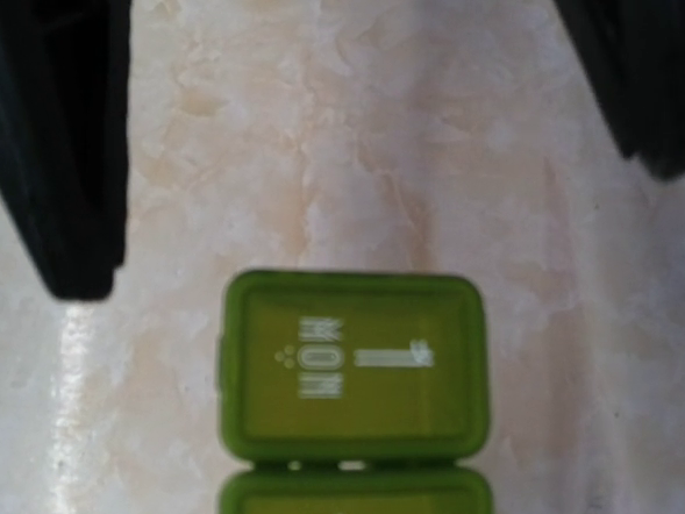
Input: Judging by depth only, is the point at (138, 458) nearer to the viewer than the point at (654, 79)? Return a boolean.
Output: false
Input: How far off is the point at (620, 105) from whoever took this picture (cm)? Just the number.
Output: 8.4
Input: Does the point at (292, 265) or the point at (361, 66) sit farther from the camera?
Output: point at (361, 66)
